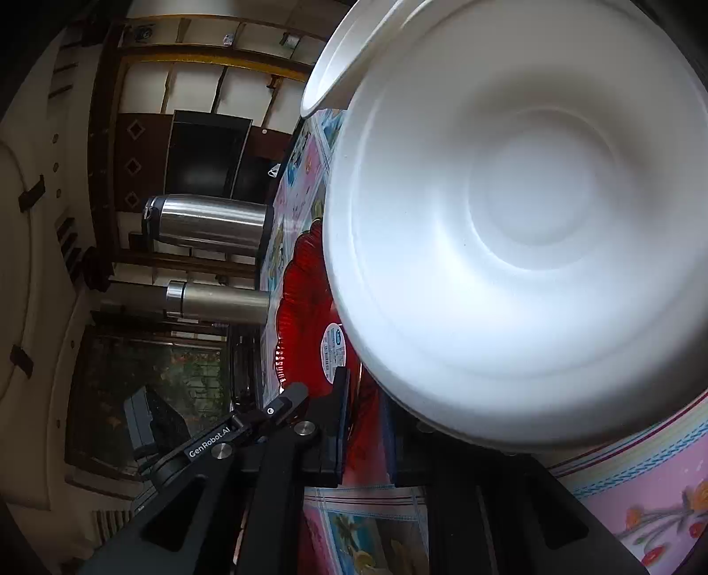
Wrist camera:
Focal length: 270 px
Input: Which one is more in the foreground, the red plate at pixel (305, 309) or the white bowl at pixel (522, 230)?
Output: white bowl
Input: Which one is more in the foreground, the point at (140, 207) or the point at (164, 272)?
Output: point at (140, 207)
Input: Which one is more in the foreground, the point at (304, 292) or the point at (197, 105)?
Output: point at (304, 292)
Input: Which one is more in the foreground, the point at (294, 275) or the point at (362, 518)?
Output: point at (362, 518)
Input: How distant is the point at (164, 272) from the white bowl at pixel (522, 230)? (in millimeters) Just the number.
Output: 3493
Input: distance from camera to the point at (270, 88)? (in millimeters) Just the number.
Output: 1593
